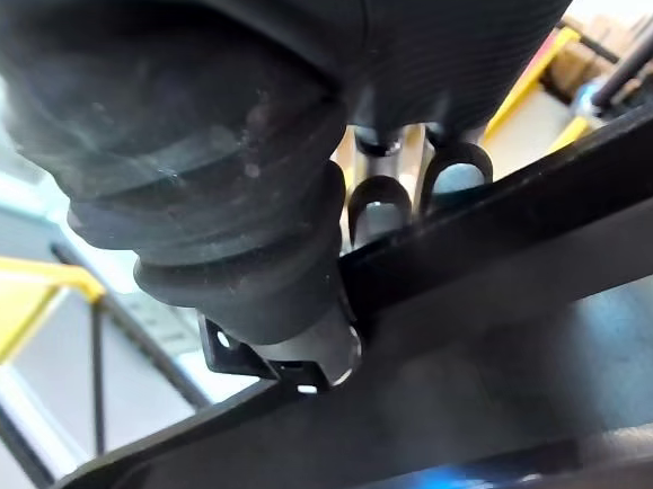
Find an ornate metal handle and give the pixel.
not in view
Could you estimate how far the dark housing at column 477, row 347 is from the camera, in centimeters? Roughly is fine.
12 centimeters
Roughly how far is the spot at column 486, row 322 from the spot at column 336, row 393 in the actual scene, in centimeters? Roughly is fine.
6 centimeters
